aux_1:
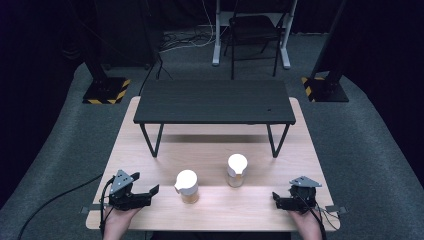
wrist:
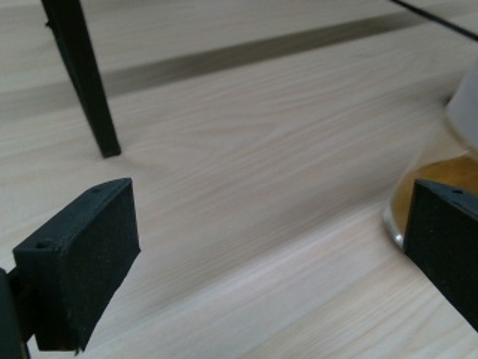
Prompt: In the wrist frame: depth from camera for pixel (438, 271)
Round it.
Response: 9 centimetres.

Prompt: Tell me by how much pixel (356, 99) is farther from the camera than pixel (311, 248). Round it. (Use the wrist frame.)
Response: 12 centimetres.

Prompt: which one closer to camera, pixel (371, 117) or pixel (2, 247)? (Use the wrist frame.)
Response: Pixel (2, 247).

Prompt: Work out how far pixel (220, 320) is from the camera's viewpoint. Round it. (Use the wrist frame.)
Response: 16 centimetres.

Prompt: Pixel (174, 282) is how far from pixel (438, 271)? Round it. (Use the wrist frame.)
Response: 13 centimetres.

